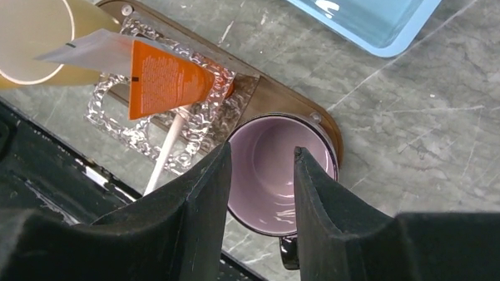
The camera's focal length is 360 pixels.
Relative to the jaws, the side-to-side position of the yellow cup is 20.0 centimeters left.
Ignoring sideways offset, the orange toothpaste is ahead of the fingertips along the gripper's axis by 8.3 centimeters.
With respect to the gripper tips, the lateral displacement of the orange toothpaste is 6.3 centimeters left.
Right now, the purple mug is 18.2 centimeters from the gripper tips.
